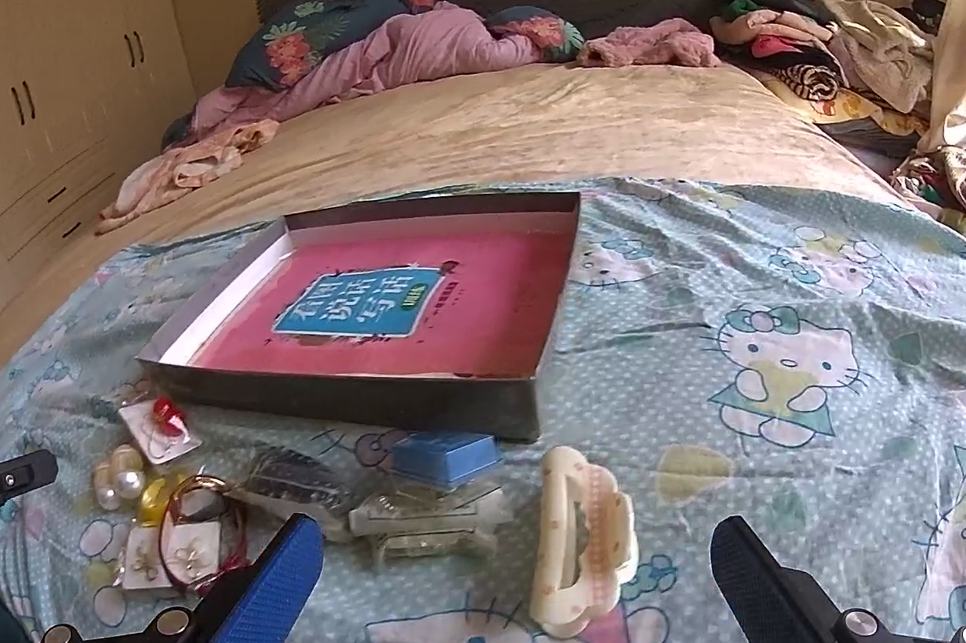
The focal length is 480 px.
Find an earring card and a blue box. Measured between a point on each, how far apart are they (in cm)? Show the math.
Earring card: pixel (188, 555), depth ~ 19.4 cm
Blue box: pixel (449, 458), depth ~ 19.0 cm
Difference across the image ~ 15.5 cm
Depth difference = 19.4 - 19.0 = 0.4 cm
Distance = sqrt(difference across the image**2 + depth difference**2) = sqrt(15.5**2 + 0.4**2) = 15.5 cm
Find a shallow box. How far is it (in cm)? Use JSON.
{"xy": [343, 401], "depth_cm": 23.8}
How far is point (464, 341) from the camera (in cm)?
29.3
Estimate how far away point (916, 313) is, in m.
0.247
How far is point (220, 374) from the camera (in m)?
0.244
